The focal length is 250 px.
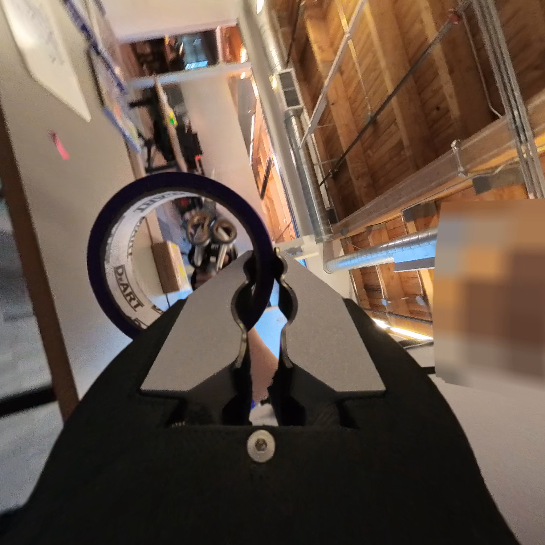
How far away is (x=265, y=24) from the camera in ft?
13.578

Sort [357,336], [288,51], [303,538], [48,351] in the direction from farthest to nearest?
[288,51] > [48,351] > [357,336] > [303,538]

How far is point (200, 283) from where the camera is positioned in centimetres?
47.6

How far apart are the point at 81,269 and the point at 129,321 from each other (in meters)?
0.461

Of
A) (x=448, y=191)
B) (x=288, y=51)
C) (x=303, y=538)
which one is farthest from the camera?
(x=288, y=51)

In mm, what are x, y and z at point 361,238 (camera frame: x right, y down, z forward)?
(1690, -641, 4744)

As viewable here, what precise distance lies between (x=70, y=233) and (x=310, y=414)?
0.591 metres

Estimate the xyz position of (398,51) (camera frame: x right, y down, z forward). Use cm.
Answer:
(138.1, -242.2, 276.1)

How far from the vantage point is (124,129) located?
3.199ft

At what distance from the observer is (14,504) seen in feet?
3.121

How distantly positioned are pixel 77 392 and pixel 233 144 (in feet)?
17.610

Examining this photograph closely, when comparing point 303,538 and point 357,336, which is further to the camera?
point 357,336

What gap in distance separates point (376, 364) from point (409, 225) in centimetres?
339.3

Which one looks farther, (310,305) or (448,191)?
(448,191)

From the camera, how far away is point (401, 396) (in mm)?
63

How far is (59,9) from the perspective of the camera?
0.719 metres

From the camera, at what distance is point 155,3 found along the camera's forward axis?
429.6cm

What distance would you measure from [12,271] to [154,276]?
873 millimetres

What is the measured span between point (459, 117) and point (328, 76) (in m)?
1.281

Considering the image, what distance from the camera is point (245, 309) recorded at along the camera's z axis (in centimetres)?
10.9

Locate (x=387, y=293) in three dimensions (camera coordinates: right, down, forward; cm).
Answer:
(180.0, 33.5, 390.5)

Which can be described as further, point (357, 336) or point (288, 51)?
point (288, 51)

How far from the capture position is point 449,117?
2514 mm
